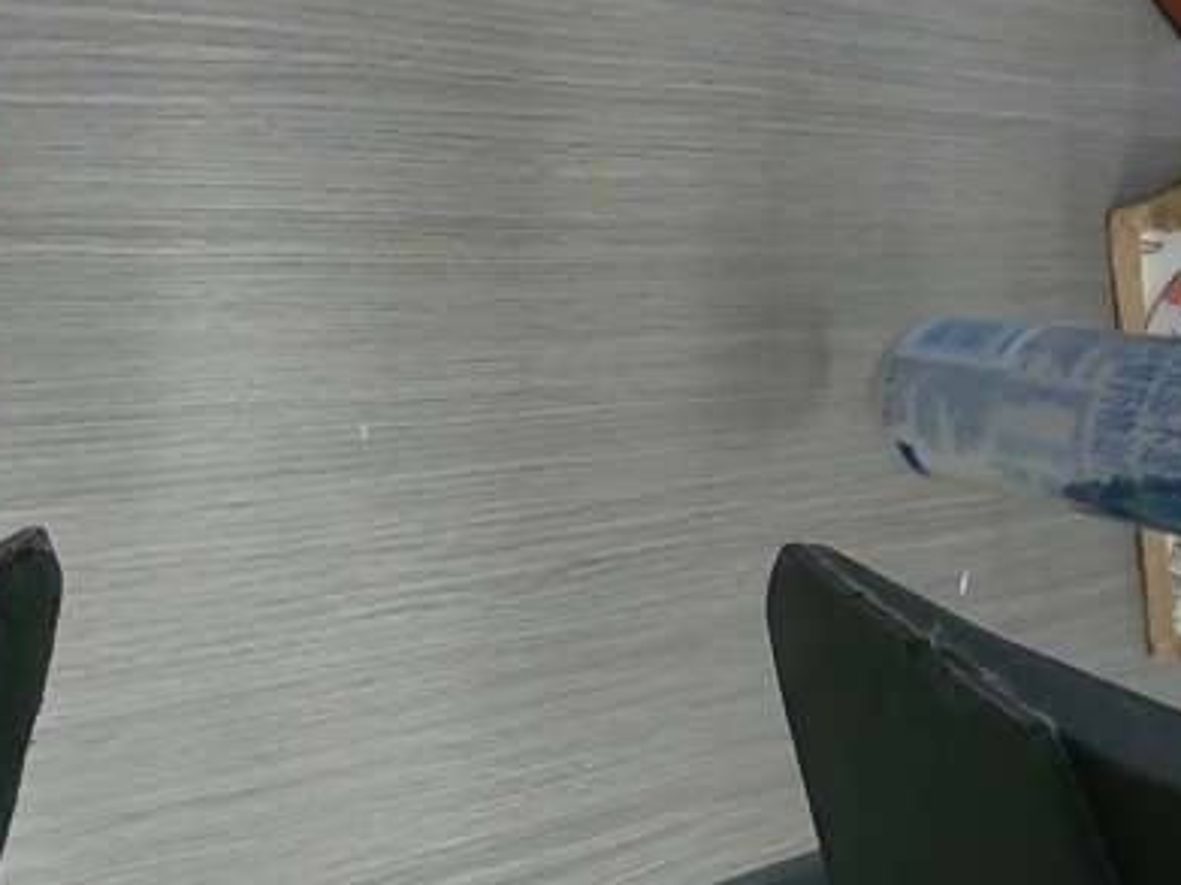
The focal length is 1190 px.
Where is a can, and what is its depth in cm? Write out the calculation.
Position in the image: (1110, 412)
Edges: (1133, 522), (1151, 336)
Span in pixels = √((1151 − 1133)² + (522 − 336)²) = 187 px
Real span ≈ 5.0 cm
Depth = focal length × real span / span in pixels = 1190 × 5.0 / 187 = 31.8 cm
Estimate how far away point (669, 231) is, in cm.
38.6
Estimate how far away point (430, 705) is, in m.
0.359
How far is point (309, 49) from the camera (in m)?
0.317
